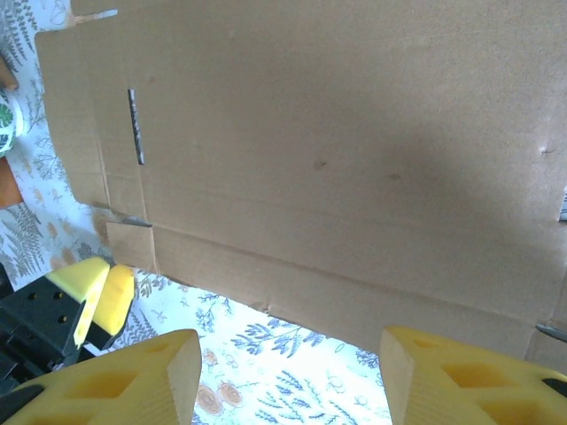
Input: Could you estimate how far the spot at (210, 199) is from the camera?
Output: Approximately 251 mm.
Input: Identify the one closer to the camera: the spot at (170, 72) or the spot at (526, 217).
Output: It looks like the spot at (526, 217) is nearer.
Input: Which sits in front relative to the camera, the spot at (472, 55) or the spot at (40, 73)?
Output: Should be the spot at (472, 55).
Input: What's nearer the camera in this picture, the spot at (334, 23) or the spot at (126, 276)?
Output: That's the spot at (334, 23).
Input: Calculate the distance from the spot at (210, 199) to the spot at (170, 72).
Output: 91 mm
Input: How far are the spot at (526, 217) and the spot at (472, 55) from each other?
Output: The distance is about 74 mm.
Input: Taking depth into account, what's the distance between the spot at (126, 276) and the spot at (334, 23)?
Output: Looks like 277 mm.
